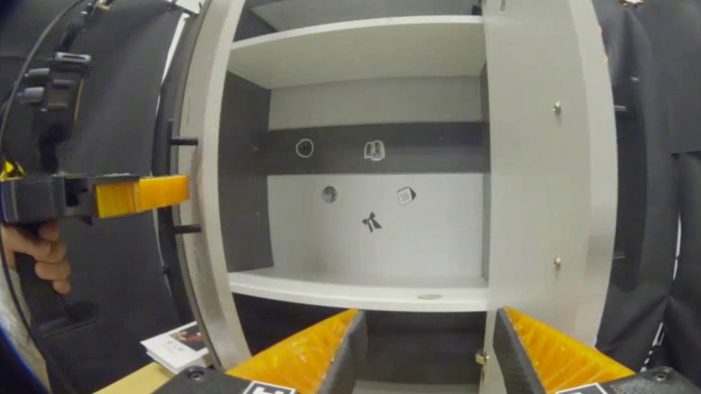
Q1. From where this photo was taken, how far away is the spot at pixel x=275, y=187? [cm] Write numbers in words.
A1. seventy-six centimetres

Q2. camera to the spot at pixel x=648, y=282 distance pls
[cm] Write numbers in words.
A2. sixty centimetres

Q3. Is it more than 22 centimetres from the camera to the spot at pixel x=679, y=288?
A3. yes

Q4. Checking: how far is the spot at pixel x=564, y=176 from my camera right now? [cm] Write numbers in words.
A4. thirteen centimetres

